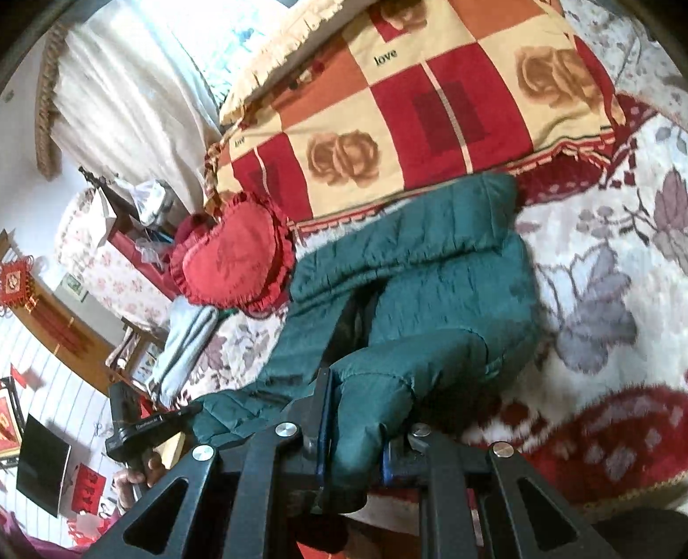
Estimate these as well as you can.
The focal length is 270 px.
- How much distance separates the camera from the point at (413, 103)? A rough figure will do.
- Approximately 47 cm
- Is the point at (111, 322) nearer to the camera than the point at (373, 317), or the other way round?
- The point at (373, 317)
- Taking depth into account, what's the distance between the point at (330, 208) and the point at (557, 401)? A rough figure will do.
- Approximately 62 cm
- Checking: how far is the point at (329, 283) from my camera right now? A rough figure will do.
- Approximately 44 cm
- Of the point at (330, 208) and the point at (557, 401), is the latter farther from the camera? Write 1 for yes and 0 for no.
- 0
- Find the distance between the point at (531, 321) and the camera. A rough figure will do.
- Approximately 18 cm
